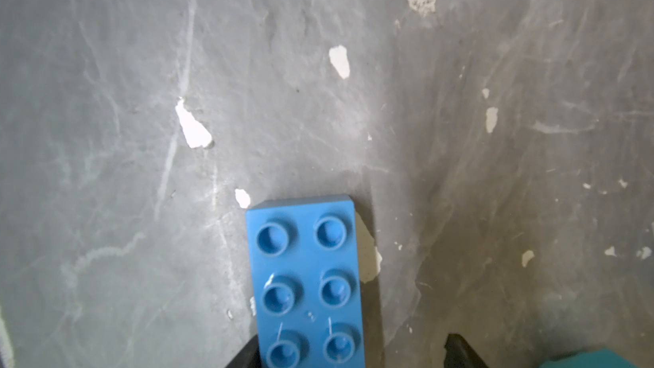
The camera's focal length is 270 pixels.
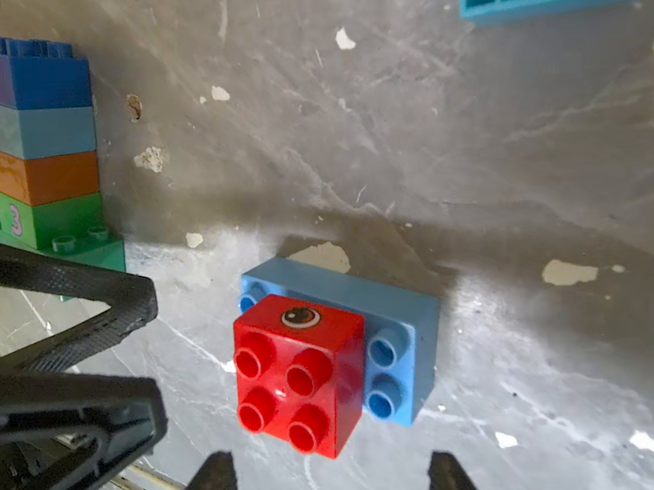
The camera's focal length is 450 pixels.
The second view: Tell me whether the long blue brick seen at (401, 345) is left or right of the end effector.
right
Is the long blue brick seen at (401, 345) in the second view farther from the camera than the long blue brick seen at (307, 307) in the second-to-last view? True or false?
true
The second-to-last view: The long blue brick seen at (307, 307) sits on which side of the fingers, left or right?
left
